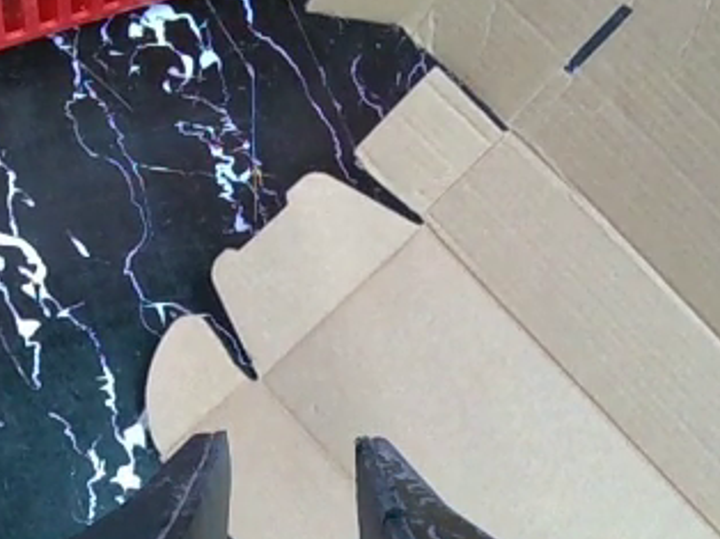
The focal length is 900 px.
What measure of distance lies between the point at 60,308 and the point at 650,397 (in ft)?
0.742

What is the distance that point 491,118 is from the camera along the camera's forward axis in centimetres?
32.0

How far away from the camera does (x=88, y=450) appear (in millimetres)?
326

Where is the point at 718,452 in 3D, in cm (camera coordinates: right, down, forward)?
(12.9, 6.7, 32.7)

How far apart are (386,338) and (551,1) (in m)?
0.140

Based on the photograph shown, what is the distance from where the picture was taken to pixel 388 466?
0.403 feet

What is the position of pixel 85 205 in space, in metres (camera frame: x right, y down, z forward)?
(-0.112, -0.026, 0.363)

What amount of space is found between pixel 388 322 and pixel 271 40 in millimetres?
147

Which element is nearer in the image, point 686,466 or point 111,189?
point 686,466

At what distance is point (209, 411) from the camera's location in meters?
0.344

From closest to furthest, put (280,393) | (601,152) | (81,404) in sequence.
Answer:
1. (601,152)
2. (81,404)
3. (280,393)

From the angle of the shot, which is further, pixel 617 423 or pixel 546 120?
pixel 617 423

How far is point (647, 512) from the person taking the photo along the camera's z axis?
0.342 m

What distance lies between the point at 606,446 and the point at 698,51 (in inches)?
5.73

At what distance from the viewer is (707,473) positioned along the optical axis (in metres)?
0.330

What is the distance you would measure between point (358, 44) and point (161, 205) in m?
0.128

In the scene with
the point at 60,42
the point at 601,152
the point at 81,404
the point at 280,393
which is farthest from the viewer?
the point at 60,42

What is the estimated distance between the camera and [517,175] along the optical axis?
0.324m

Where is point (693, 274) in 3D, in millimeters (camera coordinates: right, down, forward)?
(113, 2, 313)

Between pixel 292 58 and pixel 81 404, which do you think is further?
pixel 292 58

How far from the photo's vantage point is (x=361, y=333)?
1.196 ft

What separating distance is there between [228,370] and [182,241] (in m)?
0.058

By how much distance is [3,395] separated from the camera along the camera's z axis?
1.064 ft
